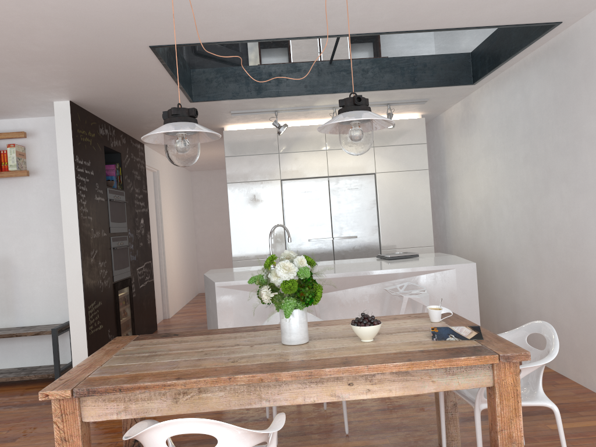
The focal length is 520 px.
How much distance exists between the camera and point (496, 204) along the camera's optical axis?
492 centimetres

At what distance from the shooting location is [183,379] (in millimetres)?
1978

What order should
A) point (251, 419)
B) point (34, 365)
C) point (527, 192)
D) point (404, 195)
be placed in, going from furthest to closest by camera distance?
point (404, 195), point (34, 365), point (527, 192), point (251, 419)

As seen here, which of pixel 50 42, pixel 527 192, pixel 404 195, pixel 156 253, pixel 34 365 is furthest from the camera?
pixel 156 253

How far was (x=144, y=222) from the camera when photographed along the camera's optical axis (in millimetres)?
6691

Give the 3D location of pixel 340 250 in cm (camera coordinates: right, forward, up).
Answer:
(50, 612, -32)

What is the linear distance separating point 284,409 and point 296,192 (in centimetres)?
298

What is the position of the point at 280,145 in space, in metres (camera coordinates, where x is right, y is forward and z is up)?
(-0.21, 6.08, 0.92)

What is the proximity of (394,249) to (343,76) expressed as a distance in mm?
2226

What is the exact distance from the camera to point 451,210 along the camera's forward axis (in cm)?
618

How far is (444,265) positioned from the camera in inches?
166

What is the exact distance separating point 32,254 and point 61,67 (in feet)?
7.17

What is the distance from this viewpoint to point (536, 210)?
164 inches

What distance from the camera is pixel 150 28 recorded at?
9.99ft

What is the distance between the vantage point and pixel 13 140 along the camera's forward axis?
16.5 feet

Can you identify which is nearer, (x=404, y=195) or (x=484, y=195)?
(x=484, y=195)

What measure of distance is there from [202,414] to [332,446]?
110 centimetres

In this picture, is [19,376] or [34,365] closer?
[19,376]

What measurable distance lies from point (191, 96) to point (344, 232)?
2.41m

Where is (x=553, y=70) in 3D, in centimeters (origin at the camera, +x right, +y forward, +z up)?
(186, 376, 112)

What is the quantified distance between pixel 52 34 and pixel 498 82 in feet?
12.0

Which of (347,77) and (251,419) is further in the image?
(347,77)

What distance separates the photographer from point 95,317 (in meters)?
4.72
